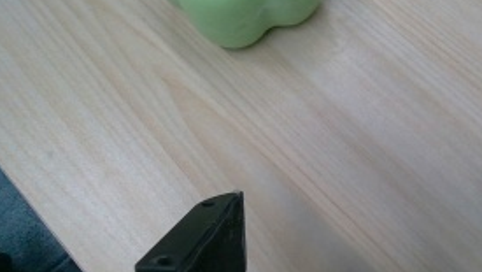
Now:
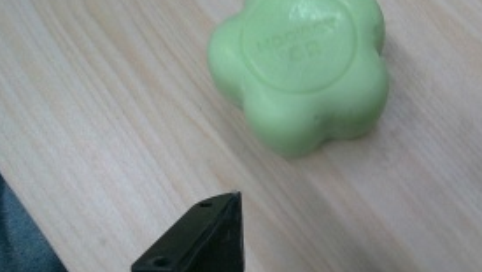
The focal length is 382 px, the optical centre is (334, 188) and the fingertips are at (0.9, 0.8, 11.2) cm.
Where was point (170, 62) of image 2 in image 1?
out of view
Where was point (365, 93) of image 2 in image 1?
out of view
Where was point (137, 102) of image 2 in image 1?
[81, 21]
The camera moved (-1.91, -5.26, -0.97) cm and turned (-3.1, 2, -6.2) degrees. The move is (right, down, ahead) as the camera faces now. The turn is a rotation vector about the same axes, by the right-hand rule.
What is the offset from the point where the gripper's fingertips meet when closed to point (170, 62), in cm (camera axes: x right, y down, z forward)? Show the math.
Same point in image 1: out of view, so can't triangulate
Depth by eye ≈ 16.1 cm
Right of the camera = (x - centre x) * depth / focal length = (170 - 334) * 16.1 / 382 = -6.9 cm
Down from the camera = (y - centre y) * depth / focal length = (62 - 188) * 16.1 / 382 = -5.3 cm
Offset = (right, down, depth) - fingertips = (-6.9, -5.3, 16.1) - (0.9, 0.8, 11.2) = (-7.8, -6.1, 4.9) cm
Between the fingers? no
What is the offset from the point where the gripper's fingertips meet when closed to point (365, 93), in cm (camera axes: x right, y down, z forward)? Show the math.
Same point in image 1: out of view, so can't triangulate
Depth by eye ≈ 12.5 cm
Right of the camera = (x - centre x) * depth / focal length = (365 - 334) * 12.5 / 382 = 1.0 cm
Down from the camera = (y - centre y) * depth / focal length = (93 - 188) * 12.5 / 382 = -3.1 cm
Offset = (right, down, depth) - fingertips = (1.0, -3.1, 12.5) - (0.9, 0.8, 11.2) = (0.1, -3.9, 1.3) cm
Between the fingers? no
